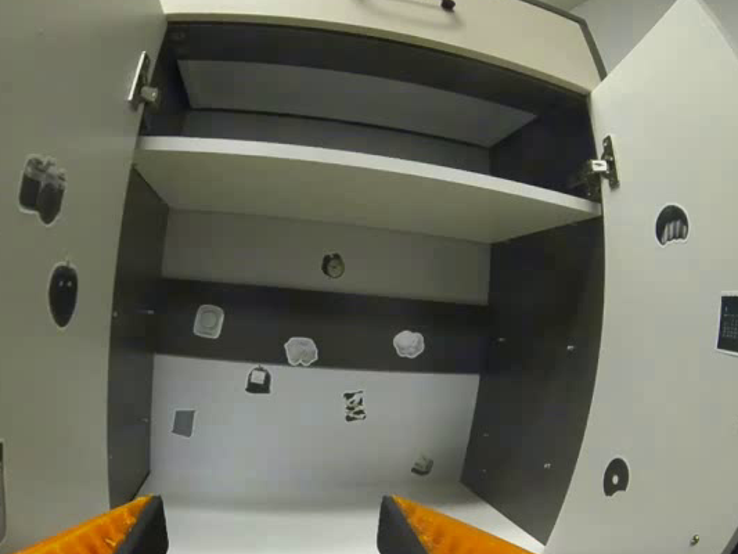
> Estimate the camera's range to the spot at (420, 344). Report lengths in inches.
Around 25.6 inches.
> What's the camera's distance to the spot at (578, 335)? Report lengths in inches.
Around 18.0 inches.
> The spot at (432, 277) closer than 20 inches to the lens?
Nope.
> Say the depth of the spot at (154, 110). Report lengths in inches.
Around 13.9 inches.
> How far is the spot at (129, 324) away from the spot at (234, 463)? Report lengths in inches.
Around 11.8 inches.
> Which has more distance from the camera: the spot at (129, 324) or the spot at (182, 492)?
The spot at (182, 492).
